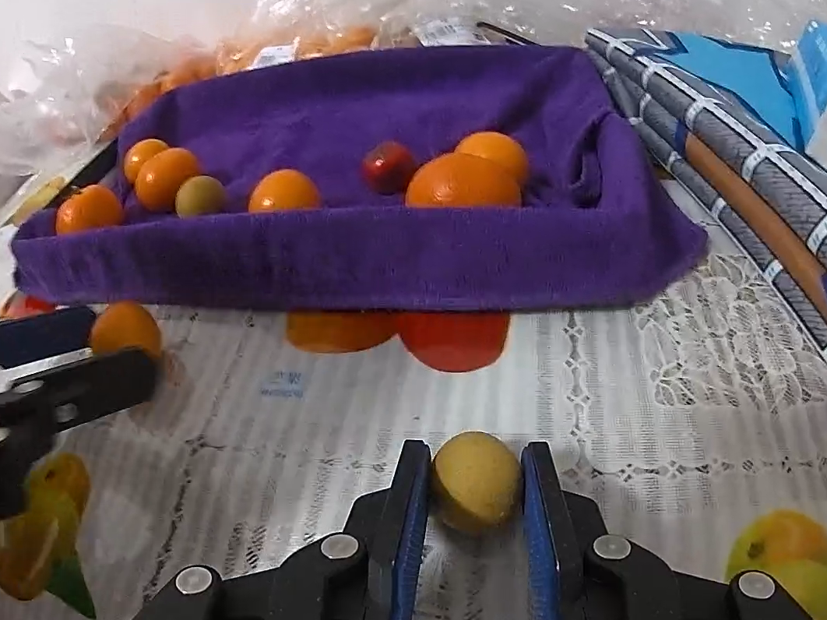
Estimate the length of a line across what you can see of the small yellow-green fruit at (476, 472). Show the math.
Real size ≈ 2.5 cm
Edge pixels: (476, 431), (476, 533)
Size in pixels = 533 - 431 = 102 px
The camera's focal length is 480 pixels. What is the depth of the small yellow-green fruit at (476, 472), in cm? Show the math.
Depth = focal length × real size / size in pixels = 480 × 2.5 / 102 = 11.8 cm
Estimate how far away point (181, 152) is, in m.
0.220
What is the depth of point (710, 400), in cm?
14.0
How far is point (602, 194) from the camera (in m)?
0.184
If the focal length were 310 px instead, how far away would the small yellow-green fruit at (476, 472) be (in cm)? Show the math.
Depth = focal length × real size / size in pixels = 310 × 2.5 / 102 = 7.6 cm
